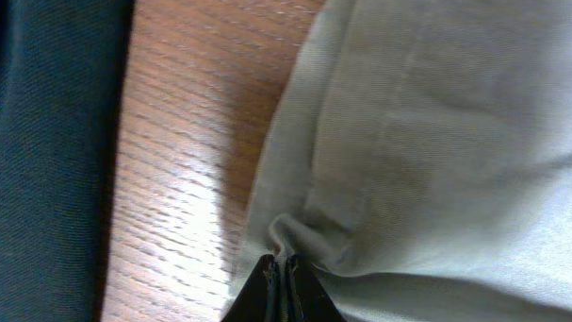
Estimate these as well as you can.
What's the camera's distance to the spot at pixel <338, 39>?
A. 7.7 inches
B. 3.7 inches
B
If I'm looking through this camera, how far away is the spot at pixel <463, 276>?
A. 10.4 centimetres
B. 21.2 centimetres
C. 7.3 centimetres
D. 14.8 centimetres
A
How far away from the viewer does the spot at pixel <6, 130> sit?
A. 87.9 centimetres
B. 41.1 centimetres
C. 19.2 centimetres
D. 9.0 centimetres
D
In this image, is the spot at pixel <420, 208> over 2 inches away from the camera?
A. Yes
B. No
A
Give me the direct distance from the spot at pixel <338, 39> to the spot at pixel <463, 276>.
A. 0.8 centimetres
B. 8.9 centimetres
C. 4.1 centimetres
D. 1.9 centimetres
B
